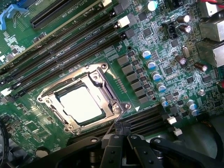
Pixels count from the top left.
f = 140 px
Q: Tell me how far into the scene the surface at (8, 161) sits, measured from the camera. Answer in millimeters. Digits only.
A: 204
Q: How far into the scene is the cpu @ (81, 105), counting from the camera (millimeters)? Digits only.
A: 164
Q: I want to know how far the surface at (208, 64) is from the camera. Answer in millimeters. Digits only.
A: 139
